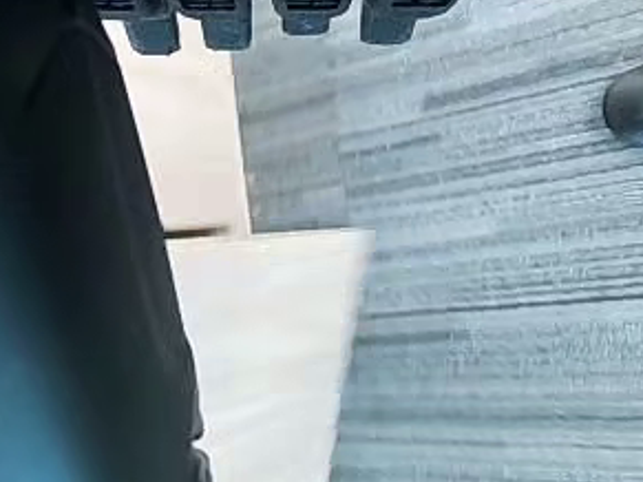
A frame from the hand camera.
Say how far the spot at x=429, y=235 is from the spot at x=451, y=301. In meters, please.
0.065 m
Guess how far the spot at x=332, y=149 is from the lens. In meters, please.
I'd say 0.685 m.
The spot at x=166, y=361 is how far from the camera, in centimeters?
About 7.4 cm from the camera.
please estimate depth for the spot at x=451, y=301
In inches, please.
25.3 in, roughly.
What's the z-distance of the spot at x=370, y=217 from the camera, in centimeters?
67.3 cm, roughly.
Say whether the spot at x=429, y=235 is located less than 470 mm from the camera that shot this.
no
